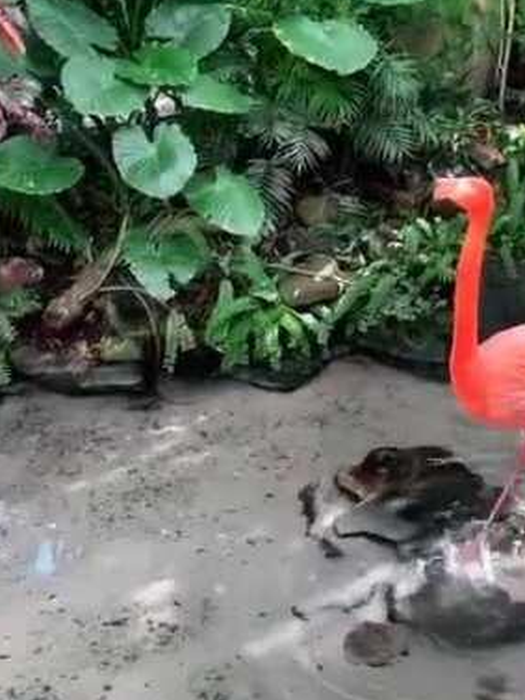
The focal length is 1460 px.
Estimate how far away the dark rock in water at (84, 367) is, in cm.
408.2
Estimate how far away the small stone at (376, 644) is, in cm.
301.8
